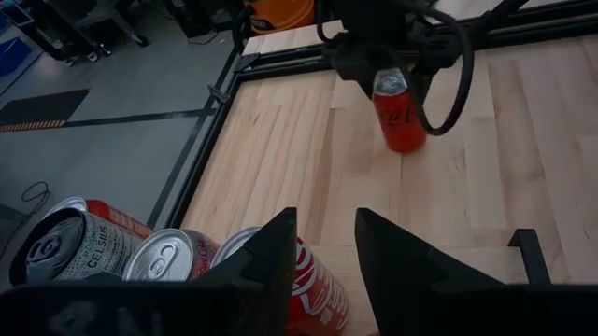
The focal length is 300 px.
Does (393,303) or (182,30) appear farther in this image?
(182,30)

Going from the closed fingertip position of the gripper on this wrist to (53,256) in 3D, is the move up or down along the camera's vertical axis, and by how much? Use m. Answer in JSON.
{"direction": "down", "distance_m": 0.033}

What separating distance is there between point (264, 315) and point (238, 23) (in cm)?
245.3

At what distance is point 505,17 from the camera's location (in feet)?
1.64

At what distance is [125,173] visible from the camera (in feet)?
6.96

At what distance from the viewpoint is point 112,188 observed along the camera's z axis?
2.07 meters

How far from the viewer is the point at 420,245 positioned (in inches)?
2.97

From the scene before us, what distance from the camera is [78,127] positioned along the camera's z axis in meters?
2.72

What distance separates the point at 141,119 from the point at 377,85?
2512 millimetres

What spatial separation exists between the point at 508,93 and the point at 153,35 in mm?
3737

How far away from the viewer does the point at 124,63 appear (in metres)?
3.16

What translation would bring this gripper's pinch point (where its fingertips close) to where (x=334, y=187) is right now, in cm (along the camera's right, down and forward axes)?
(4.4, 0.8, 38.4)

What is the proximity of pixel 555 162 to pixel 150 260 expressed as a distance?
490 mm

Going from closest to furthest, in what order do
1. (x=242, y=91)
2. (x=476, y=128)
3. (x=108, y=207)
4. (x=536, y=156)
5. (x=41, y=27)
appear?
(x=108, y=207) < (x=536, y=156) < (x=476, y=128) < (x=242, y=91) < (x=41, y=27)

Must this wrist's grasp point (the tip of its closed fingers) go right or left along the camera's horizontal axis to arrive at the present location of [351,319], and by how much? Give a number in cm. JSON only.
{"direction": "right", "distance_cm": 3.3}

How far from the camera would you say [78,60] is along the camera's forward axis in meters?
3.61

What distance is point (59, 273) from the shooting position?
172 millimetres

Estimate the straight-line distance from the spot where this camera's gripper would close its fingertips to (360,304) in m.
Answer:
0.18

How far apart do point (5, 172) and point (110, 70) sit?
4.417 feet

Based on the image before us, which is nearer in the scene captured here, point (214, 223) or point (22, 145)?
point (214, 223)

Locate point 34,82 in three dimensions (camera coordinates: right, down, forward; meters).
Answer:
(-3.287, -1.086, 3.684)

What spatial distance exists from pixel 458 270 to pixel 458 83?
21.70 inches

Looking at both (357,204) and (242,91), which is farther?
(242,91)

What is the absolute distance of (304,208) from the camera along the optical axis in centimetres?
49.1

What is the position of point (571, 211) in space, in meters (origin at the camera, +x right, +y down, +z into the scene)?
(0.329, 0.050, 0.364)

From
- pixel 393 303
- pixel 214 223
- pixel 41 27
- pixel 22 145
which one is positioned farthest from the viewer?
pixel 41 27

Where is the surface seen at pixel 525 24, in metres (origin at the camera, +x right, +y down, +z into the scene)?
(0.406, -0.264, 0.540)
